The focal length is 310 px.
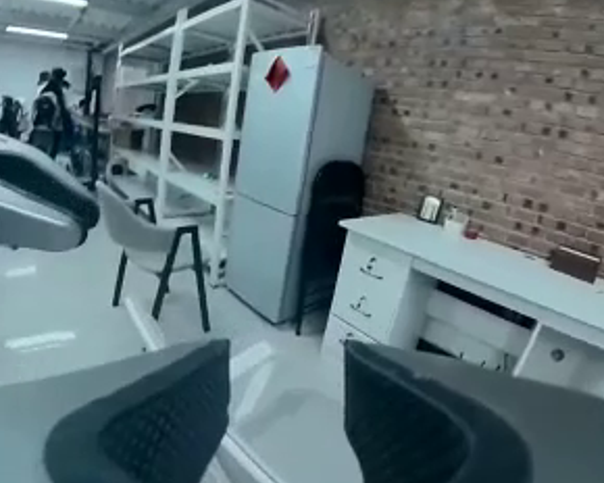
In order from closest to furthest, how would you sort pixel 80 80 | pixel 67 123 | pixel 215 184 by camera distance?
pixel 215 184 < pixel 67 123 < pixel 80 80

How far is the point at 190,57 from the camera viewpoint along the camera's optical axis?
300.2 centimetres

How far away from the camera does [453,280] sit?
3.614ft

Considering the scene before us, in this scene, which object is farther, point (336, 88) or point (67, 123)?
point (67, 123)

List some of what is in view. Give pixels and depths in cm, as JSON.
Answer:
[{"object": "chair", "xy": [284, 479], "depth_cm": 94.3}]

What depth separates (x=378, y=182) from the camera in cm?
186.3

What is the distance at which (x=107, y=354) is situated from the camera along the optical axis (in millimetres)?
1258

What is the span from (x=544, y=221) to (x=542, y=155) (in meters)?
0.309

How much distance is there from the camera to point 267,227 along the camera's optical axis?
1.684 metres

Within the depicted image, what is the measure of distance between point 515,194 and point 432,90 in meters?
0.701

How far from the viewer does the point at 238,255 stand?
1.884 m

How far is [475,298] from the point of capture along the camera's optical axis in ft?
4.904

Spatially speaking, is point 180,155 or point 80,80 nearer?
point 180,155

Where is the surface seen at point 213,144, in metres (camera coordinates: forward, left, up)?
(2.960, 0.889, 0.960)

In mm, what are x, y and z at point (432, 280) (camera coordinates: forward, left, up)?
(1532, -650, -202)

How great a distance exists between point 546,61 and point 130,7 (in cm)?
527.0

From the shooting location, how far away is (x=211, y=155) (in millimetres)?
2997

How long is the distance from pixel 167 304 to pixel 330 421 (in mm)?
1090
